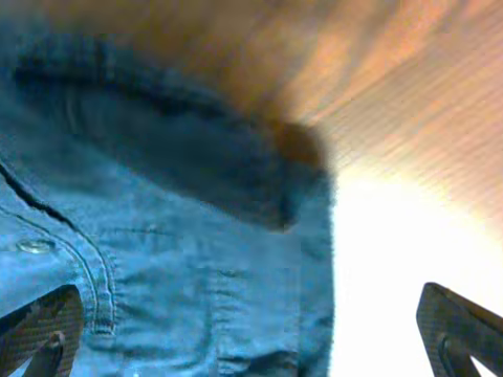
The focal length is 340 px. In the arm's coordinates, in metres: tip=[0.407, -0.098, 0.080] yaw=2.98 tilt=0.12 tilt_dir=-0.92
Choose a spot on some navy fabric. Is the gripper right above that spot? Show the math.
Navy fabric: at (84, 153)
Where the gripper would land: (263, 197)
Error right in the picture ≈ -0.094 m
Error up in the picture ≈ 0.021 m
Picture right, in the arm's axes = (cos(yaw), sin(yaw)) = (cos(2.98), sin(2.98)) = (-0.987, 0.161)
Picture up, in the arm's axes = (-sin(yaw), cos(yaw)) = (-0.161, -0.987)
Move = error right × picture right + error up × picture up = -0.094 × (-0.987, 0.161) + 0.021 × (-0.161, -0.987) = (0.089, -0.036) m
Target = tip + move = (0.407, -0.098) + (0.089, -0.036) = (0.496, -0.134) m
Distance to move = √(0.089² + (-0.036)²) = 0.096 m
Lined up (within 0.02 m)? 0.096 ≥ 0.02, so no
